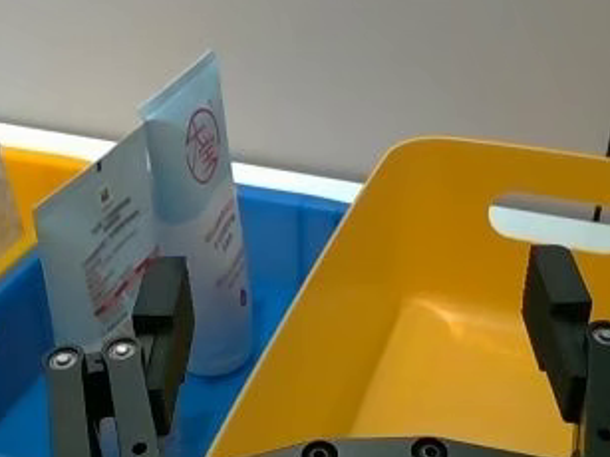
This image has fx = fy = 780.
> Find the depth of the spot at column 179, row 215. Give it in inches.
15 in
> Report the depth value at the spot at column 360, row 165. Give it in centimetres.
64 cm
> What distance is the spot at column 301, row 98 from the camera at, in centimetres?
62 cm
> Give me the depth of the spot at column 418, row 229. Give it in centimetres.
44 cm
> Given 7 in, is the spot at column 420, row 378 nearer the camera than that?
no
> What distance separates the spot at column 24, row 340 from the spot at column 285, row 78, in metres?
0.29 m
